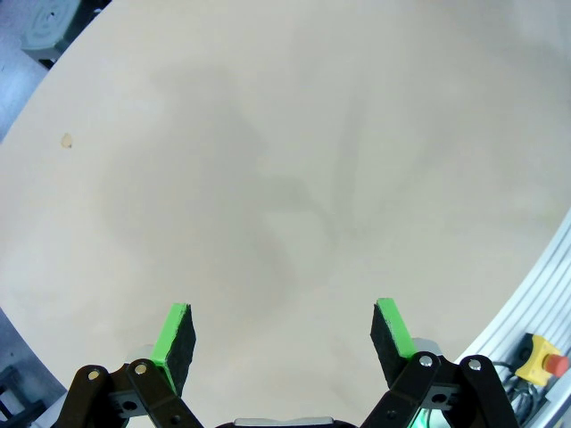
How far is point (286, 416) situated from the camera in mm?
317

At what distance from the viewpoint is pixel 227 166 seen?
0.30 m

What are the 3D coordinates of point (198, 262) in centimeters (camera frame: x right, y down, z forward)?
(-8.5, 4.2, 30.8)

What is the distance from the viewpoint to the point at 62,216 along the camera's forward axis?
30.5 cm

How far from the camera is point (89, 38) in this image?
11.59 inches

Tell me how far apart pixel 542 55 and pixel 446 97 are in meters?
0.20

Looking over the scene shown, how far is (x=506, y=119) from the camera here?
0.30 metres

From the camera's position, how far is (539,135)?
0.985 feet

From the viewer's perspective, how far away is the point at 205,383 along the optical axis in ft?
1.03

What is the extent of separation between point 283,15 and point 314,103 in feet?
0.35

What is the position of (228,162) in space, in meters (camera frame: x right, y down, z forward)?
(-0.053, -0.054, 0.302)

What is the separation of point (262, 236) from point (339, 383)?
0.18 m

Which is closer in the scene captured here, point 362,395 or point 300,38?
point 300,38

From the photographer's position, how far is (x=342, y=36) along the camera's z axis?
0.29 metres

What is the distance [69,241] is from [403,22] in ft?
1.46
